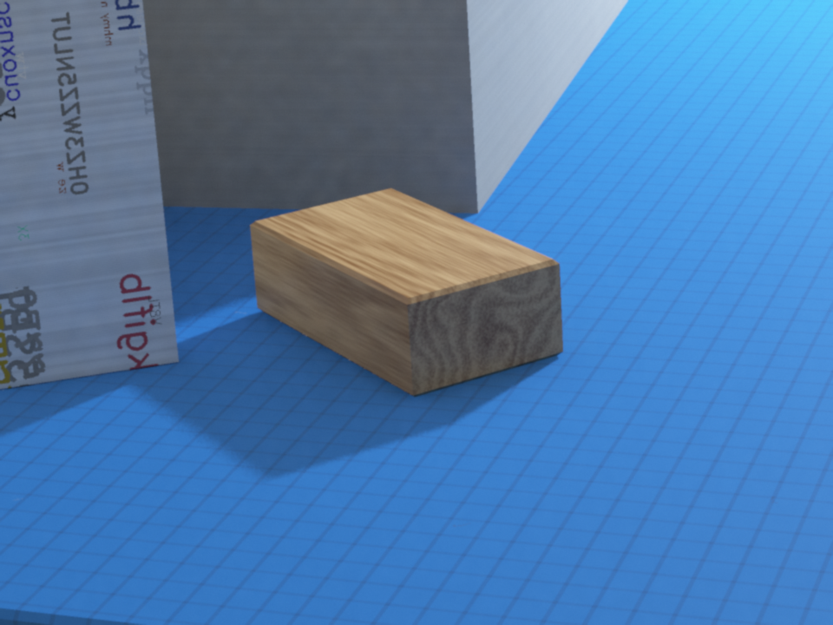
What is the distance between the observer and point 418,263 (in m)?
0.76

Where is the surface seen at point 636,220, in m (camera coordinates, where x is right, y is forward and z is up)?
(0.081, 0.890, 0.034)

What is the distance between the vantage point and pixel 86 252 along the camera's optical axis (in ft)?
2.50

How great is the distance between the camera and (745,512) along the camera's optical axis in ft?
2.14

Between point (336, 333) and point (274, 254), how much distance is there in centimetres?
4.2

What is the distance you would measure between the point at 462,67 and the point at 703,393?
0.21 metres

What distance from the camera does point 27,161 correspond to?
29.38 inches

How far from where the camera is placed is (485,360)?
752 millimetres

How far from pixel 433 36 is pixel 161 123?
0.12 meters

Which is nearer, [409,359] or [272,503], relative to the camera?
[272,503]

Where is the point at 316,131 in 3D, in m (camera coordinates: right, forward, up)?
(-0.038, 0.913, 0.068)

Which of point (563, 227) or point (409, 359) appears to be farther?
point (563, 227)

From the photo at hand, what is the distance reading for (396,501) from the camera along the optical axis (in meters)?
0.67

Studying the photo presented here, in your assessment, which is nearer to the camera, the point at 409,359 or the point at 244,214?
the point at 409,359

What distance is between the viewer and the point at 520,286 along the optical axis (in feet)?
2.47

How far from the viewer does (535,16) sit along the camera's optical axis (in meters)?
1.00

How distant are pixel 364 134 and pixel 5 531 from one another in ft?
0.94
